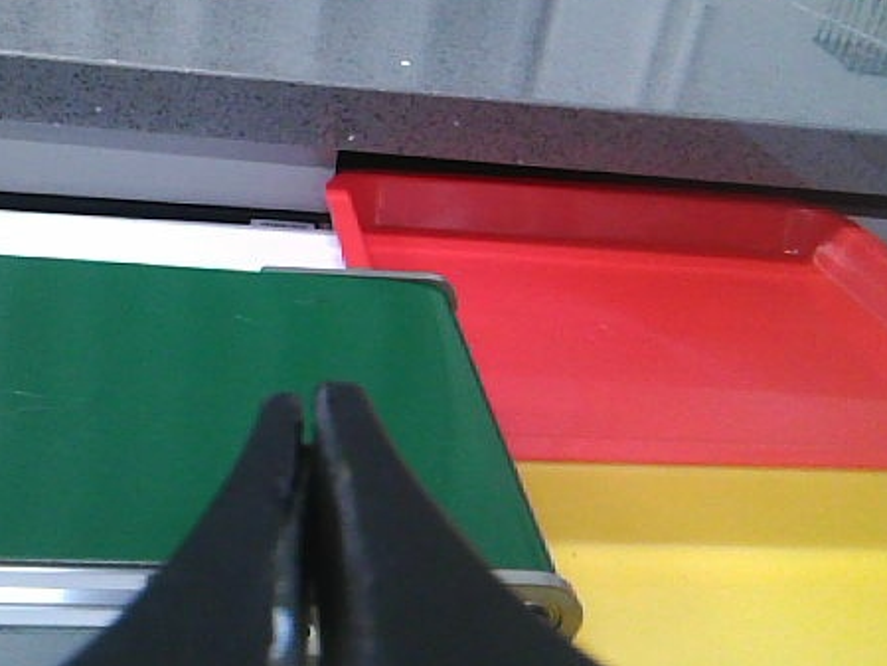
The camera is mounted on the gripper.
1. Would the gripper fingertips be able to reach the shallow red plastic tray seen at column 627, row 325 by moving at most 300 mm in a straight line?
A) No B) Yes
A)
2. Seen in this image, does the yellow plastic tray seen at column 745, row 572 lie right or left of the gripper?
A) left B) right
B)
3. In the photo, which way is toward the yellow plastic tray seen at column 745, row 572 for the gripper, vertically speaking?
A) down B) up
A)
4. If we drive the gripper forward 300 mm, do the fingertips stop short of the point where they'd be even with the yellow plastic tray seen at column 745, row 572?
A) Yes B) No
B)
